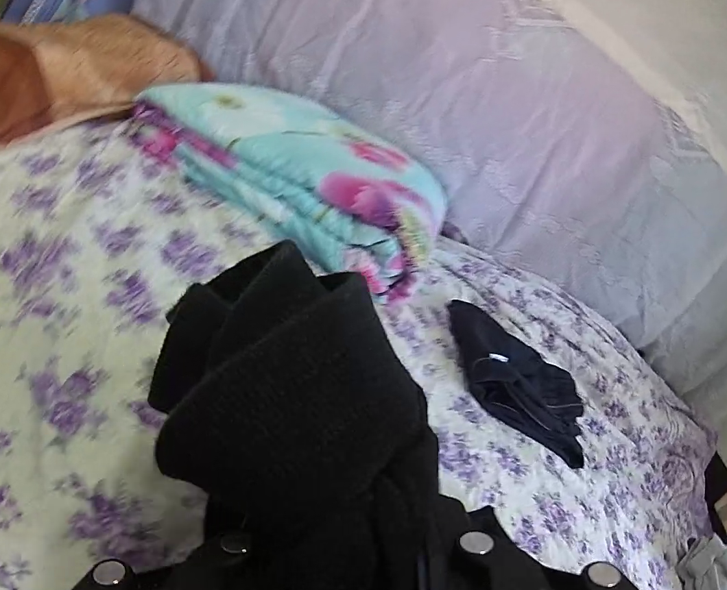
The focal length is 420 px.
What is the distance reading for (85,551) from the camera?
125 mm

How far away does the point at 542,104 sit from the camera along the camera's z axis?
29.53 inches

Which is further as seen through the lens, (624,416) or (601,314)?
(601,314)

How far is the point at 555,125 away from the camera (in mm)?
761

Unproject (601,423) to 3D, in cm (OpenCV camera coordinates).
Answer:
(48.3, 24.2, 72.2)

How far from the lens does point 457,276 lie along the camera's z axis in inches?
31.77

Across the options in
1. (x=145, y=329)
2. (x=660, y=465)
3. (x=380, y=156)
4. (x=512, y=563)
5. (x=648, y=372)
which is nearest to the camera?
(x=512, y=563)

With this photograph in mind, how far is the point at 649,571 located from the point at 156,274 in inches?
29.40

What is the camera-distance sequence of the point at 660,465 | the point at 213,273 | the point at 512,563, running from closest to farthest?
1. the point at 512,563
2. the point at 213,273
3. the point at 660,465

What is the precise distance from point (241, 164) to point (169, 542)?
43.1 cm

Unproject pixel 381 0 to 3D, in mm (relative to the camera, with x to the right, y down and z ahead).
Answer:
(38, -597, 694)

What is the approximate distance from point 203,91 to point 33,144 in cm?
25.1

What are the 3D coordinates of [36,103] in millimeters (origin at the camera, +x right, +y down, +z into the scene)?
(-357, -233, 330)

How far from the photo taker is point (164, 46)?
0.609 meters

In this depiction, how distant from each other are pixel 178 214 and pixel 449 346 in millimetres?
386

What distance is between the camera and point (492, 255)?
2.910ft

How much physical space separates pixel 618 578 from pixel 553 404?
1.910ft

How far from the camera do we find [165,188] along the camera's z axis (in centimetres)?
43.1

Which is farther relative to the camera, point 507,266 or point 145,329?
point 507,266

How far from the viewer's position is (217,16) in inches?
28.83

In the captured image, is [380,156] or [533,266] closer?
[380,156]

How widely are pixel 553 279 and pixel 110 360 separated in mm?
855

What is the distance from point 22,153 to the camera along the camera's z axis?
0.307m
